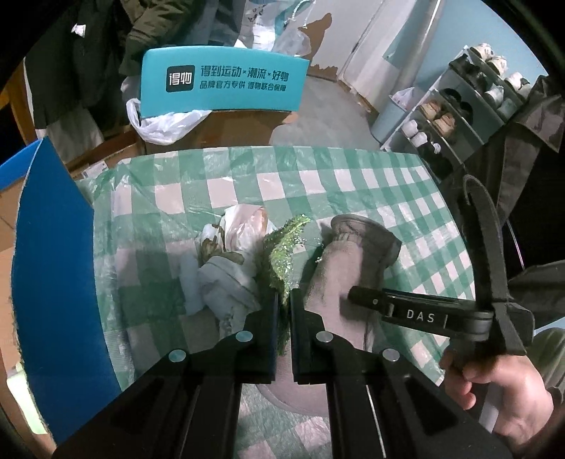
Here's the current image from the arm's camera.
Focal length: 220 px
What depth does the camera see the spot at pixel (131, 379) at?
It's about 116 millimetres away.
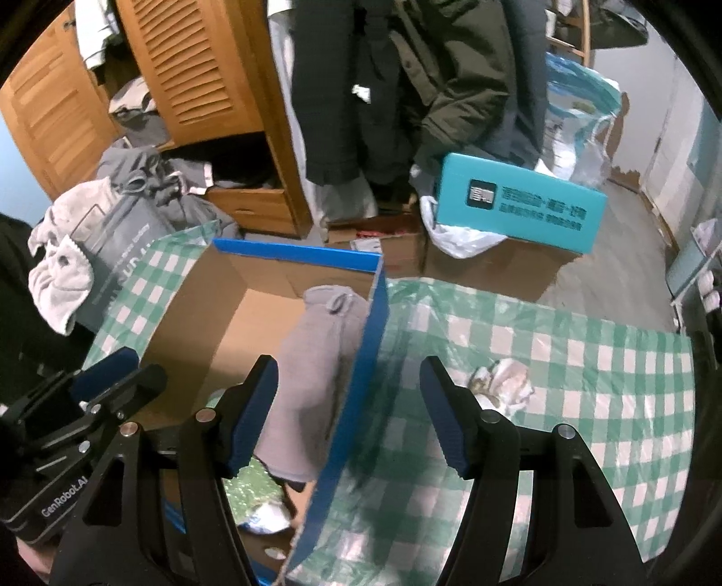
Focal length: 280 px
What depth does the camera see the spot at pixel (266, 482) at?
It's about 192 millimetres away.
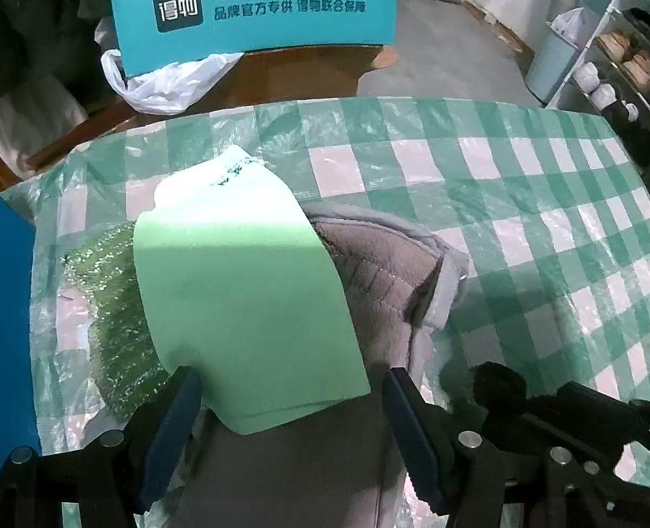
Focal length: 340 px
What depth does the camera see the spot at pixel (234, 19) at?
It's about 298 millimetres away.
